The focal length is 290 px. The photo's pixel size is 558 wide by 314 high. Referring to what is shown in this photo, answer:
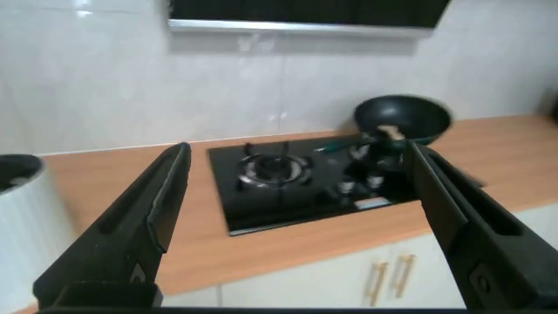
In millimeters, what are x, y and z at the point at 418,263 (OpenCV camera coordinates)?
(350, 267, 707)

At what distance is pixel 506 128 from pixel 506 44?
34.2 cm

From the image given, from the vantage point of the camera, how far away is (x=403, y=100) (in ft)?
3.276

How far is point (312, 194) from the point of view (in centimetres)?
72.3

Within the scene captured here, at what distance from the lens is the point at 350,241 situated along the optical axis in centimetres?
59.5

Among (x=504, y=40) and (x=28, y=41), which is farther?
(x=504, y=40)

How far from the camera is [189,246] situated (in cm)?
54.4

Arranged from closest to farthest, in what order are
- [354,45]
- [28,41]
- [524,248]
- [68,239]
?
[524,248]
[68,239]
[28,41]
[354,45]

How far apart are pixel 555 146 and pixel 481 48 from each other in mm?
450

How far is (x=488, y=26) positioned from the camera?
1.067 metres

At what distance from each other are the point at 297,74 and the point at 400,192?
49.3 cm

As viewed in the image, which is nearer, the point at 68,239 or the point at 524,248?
the point at 524,248

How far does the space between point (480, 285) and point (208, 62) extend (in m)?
0.878

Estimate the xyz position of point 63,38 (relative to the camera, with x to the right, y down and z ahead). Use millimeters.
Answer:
(-552, -304, 726)

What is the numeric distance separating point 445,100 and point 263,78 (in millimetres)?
793

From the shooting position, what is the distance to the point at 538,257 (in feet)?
0.230

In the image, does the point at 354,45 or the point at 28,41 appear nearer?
the point at 28,41

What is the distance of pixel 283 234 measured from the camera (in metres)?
0.594

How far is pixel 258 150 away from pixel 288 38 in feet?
1.184

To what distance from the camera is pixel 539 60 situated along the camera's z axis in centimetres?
123.2

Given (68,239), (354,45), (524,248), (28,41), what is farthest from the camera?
(354,45)

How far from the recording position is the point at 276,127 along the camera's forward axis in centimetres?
103.8

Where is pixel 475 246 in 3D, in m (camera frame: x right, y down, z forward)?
(0.057, 0.026, 0.081)
